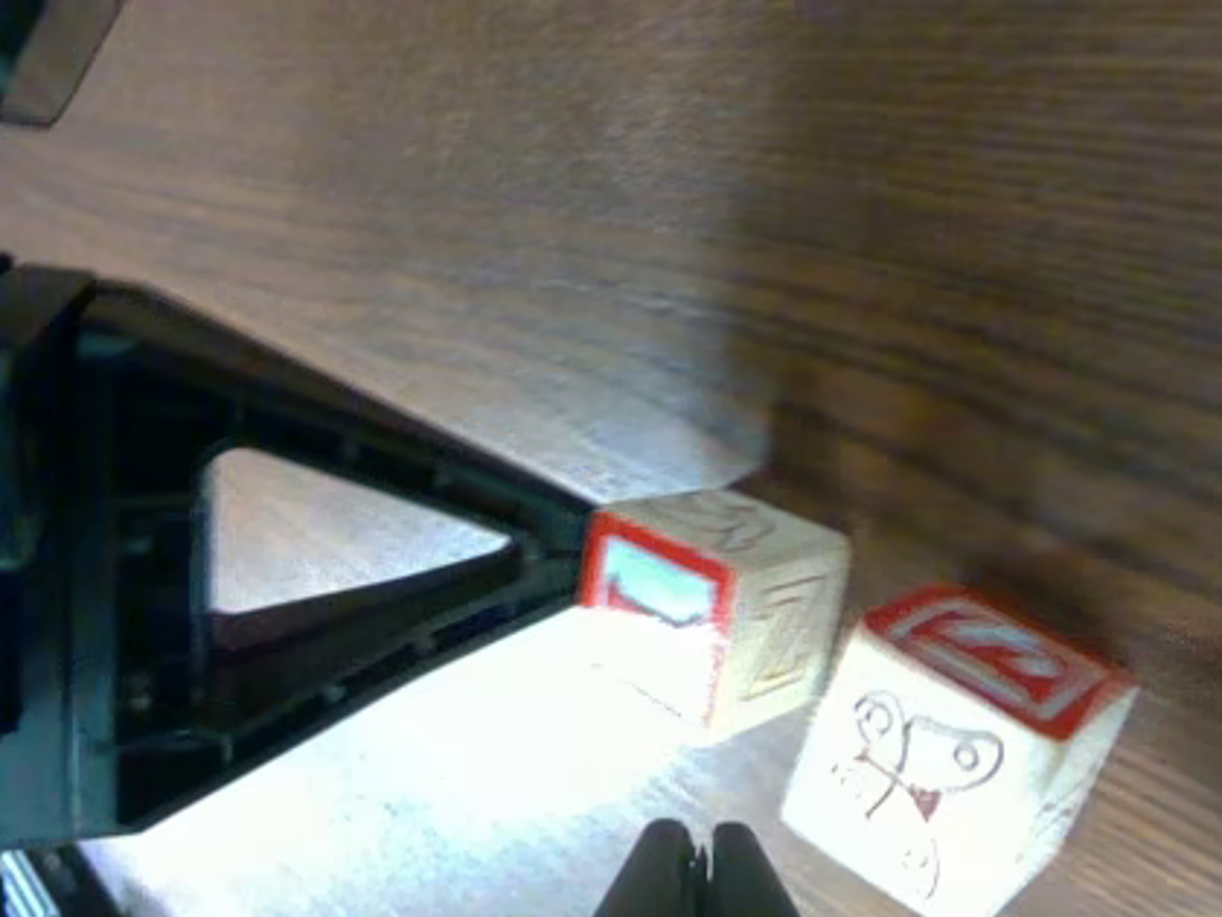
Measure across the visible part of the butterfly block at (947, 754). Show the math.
Actual span ≈ 4.0 cm
Opposite edges: (880, 885), (1017, 622)
Span in the image = √((1017 − 880)² + (885 − 622)²) = 297 px
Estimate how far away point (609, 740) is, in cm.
20.1
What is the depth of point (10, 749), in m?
0.111
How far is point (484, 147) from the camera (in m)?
0.204
